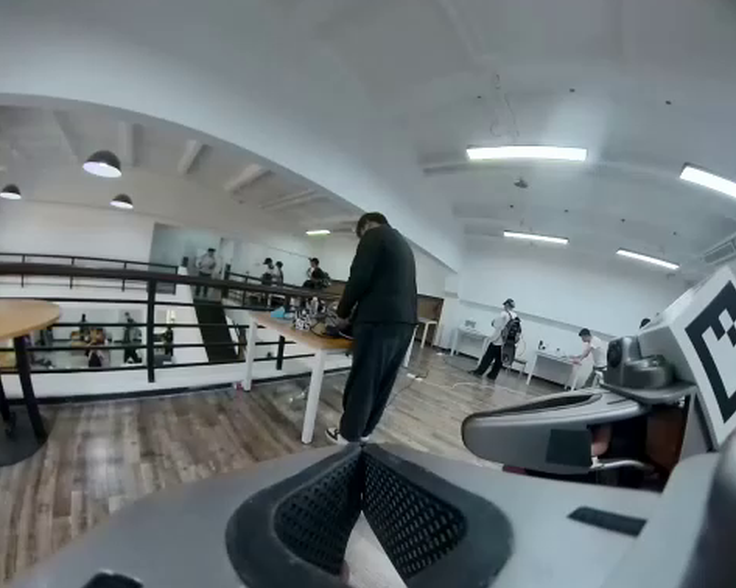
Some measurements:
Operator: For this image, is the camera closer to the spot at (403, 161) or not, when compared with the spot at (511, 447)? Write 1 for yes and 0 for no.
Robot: 0
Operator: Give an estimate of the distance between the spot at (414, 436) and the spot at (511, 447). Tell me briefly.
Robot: Straight line: 2.06m.
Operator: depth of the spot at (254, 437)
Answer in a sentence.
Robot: The depth is 1.31m.
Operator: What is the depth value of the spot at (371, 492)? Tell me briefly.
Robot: 0.08m.
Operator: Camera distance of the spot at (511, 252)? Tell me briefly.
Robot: Around 5.52m.
